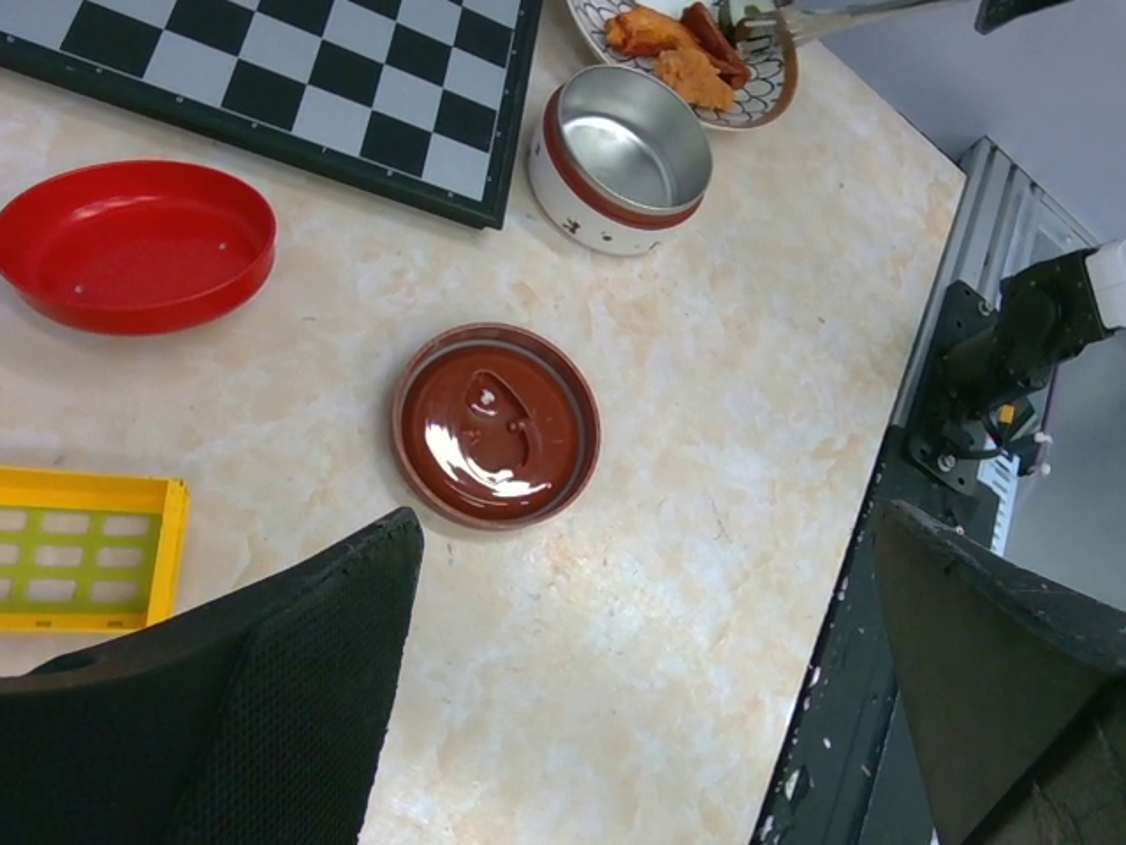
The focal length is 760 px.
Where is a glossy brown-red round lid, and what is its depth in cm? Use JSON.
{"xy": [497, 423], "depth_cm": 42.8}
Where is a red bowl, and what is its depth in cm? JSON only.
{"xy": [132, 243], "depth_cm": 36.6}
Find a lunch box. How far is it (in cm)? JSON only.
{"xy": [620, 159], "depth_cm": 53.4}
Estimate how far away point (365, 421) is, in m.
0.401
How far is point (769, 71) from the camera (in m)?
0.618
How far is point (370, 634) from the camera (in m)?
0.118
